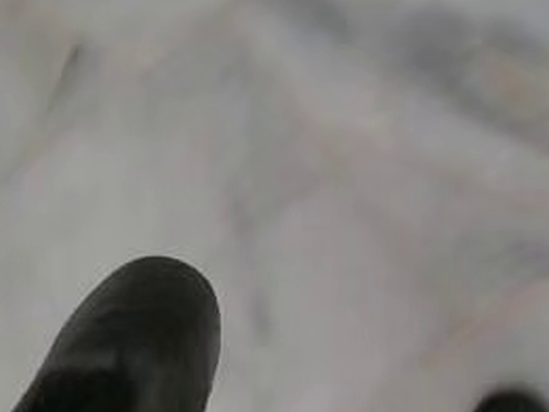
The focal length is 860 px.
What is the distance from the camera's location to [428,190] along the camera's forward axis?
2.118 ft

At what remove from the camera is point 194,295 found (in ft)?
0.325

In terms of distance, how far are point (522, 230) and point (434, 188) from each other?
0.073m

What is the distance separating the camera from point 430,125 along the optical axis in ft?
2.134

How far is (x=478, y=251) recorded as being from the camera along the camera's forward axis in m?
0.634

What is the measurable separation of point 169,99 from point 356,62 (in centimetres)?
15.0

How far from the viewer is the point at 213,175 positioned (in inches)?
26.75

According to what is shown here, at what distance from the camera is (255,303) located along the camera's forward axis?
0.663 m

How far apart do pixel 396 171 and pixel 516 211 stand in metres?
0.095

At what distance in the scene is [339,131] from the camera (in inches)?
26.11

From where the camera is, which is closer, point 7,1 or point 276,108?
point 276,108

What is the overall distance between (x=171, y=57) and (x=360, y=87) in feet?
0.499

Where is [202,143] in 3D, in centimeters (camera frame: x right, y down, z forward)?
(-5.4, -4.7, 68.4)

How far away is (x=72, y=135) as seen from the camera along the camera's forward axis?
28.08 inches

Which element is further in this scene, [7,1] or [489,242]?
[7,1]

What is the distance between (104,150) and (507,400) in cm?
37.0

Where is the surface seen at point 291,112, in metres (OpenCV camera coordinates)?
(0.014, -0.071, 0.672)

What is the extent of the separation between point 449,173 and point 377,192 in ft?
0.183

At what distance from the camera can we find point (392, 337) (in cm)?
64.0

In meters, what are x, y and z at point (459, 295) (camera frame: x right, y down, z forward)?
(0.139, 0.067, 0.634)
